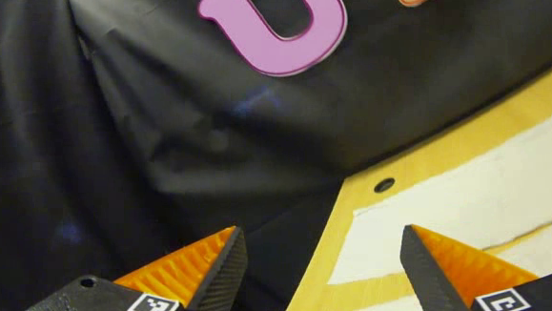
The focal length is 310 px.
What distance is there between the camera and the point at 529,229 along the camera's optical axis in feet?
0.899

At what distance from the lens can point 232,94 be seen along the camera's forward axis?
0.680 m

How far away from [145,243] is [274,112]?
522 millimetres

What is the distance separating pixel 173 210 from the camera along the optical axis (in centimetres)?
83.2

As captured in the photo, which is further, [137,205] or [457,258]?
[137,205]

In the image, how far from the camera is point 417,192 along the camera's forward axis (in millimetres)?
548

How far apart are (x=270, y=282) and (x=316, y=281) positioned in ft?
1.266

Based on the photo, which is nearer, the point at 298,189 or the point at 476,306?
the point at 476,306

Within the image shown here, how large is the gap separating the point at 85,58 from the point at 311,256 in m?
0.897

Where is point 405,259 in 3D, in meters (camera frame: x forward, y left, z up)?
(0.144, -0.065, -0.065)

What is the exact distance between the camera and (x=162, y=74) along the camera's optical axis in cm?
69.3

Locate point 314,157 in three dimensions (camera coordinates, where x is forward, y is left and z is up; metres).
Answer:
(0.754, -0.094, -0.008)

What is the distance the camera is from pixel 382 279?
0.406 meters

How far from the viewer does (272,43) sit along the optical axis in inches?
23.54

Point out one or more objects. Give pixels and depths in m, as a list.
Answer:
- thin bare strip [369, 294]: 0.394 m

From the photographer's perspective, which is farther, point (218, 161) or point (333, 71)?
point (218, 161)

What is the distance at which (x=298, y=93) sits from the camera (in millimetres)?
651

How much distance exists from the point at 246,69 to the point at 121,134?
42.0cm
